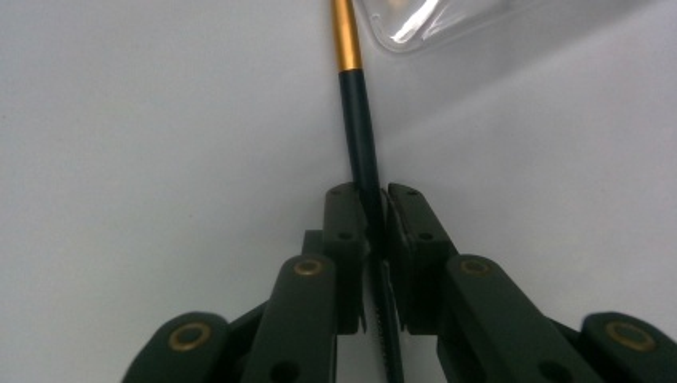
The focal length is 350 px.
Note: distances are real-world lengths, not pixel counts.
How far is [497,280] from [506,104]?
6.8 centimetres

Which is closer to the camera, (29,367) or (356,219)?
(356,219)

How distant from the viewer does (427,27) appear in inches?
4.20

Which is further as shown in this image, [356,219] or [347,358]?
[347,358]

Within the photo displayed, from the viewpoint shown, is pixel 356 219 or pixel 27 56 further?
pixel 27 56

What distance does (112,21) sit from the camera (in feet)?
0.336

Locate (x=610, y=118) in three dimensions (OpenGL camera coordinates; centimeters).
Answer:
(9.0, 2.4, -11.3)

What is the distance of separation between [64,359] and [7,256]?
0.124 feet

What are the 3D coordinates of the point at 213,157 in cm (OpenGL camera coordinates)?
(-3.9, 1.1, -10.8)

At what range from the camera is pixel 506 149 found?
0.369 feet

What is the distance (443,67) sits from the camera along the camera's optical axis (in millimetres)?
109

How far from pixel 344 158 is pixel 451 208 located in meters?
0.039

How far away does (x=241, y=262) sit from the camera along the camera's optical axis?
4.40 inches

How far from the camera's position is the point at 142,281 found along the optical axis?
0.111 m

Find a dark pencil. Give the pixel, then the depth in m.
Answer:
[363, 152], 0.104 m

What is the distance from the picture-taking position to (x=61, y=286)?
110mm

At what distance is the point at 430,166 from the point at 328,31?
0.053 meters

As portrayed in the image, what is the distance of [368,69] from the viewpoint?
0.354 feet
